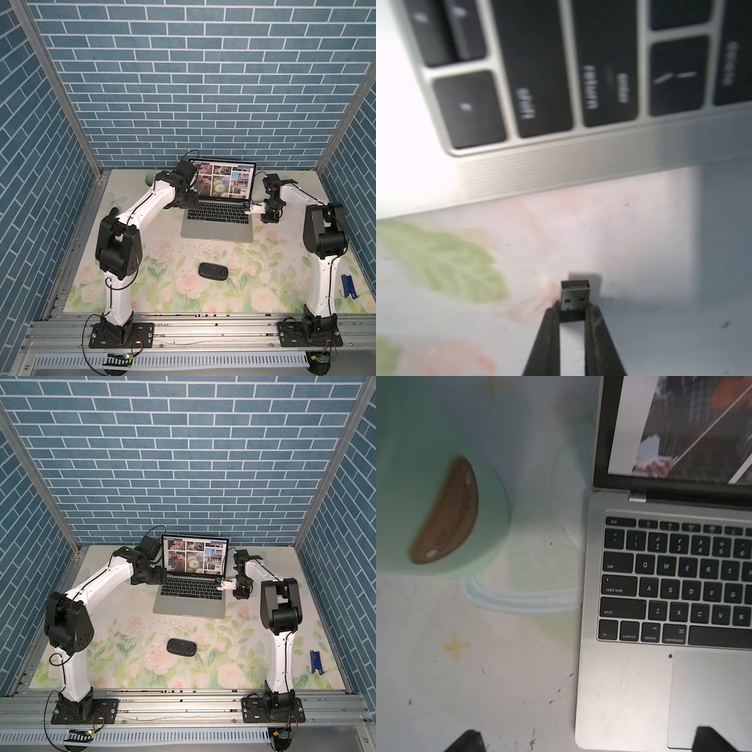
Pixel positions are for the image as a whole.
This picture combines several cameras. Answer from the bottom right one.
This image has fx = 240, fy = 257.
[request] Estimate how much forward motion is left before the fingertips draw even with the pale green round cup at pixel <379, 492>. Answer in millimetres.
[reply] 27
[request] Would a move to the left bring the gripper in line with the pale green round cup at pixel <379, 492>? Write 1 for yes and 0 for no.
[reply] 1
